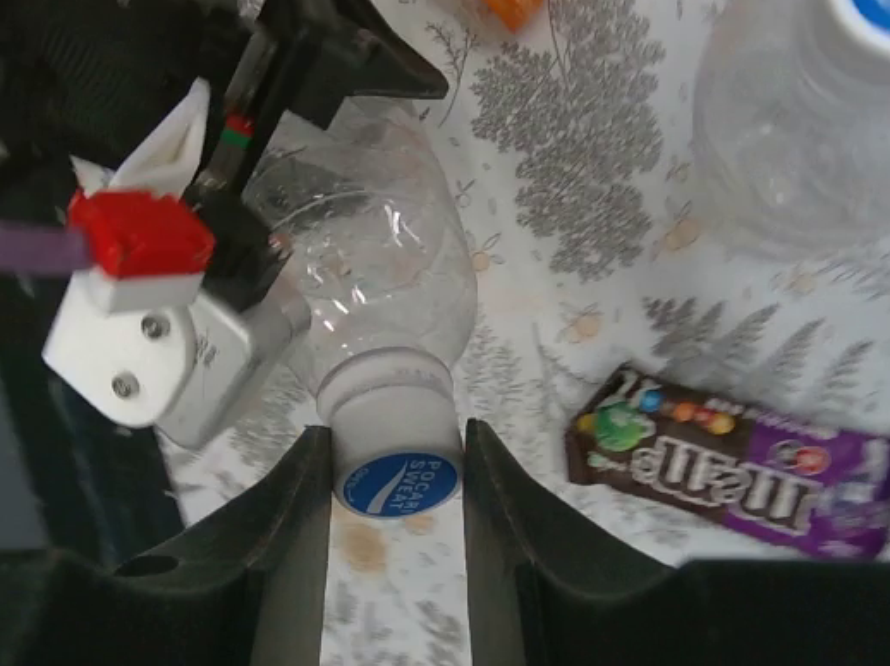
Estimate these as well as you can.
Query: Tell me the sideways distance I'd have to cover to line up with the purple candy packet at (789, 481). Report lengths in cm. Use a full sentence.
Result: I need to move sideways to line up with the purple candy packet, and the move is 15.8 centimetres to the right.
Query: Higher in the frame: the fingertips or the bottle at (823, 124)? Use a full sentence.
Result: In the frame, the bottle at (823, 124) appears higher than the fingertips.
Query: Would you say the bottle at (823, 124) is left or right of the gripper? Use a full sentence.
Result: In the photo, the bottle at (823, 124) is found to the right of the gripper.
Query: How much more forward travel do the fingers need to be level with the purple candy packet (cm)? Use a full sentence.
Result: Only counting the approach direction, the purple candy packet is forward of the fingertip plane by 5.5 centimetres.
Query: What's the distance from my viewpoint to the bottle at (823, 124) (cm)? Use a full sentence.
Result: From where the picture was taken, the bottle at (823, 124) is about 12.5 centimetres away.
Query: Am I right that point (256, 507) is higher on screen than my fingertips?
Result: No.
